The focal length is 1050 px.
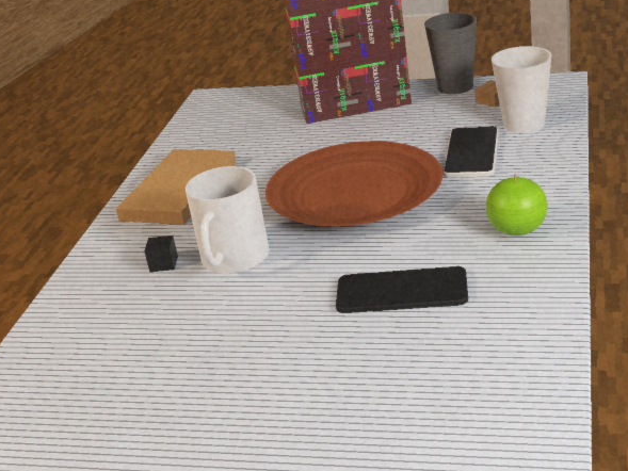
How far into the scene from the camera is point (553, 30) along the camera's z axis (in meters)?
2.865

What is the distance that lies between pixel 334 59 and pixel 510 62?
0.898ft

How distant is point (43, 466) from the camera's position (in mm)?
1068

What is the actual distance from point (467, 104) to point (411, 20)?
1.064 metres

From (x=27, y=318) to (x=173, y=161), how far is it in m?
0.385

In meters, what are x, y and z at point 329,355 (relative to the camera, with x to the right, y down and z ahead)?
(0.018, 0.132, 1.161)

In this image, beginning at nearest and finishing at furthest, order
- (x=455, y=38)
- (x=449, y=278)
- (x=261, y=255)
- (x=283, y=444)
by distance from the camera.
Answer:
(x=283, y=444) < (x=449, y=278) < (x=261, y=255) < (x=455, y=38)

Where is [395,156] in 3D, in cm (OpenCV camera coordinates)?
(11.7, -11.5, 152.8)

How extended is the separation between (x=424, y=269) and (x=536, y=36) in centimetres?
178.3

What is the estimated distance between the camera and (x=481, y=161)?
1489mm

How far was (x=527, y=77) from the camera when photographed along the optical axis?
4.946ft

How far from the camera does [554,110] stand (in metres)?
1.618

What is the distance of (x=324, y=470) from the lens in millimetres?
1006

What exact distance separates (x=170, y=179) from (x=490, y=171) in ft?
1.524

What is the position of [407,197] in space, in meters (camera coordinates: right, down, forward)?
(0.127, -0.051, 1.429)

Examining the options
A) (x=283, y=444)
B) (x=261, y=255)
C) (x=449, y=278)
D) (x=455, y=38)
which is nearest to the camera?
(x=283, y=444)

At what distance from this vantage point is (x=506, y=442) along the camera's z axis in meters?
1.004

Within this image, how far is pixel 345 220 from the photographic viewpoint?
1.400m

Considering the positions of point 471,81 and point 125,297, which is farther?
point 471,81

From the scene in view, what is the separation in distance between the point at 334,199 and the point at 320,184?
0.175 feet

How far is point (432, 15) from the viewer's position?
2.669 m

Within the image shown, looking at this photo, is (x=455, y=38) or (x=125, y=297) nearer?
(x=125, y=297)

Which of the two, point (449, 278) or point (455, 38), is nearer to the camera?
point (449, 278)
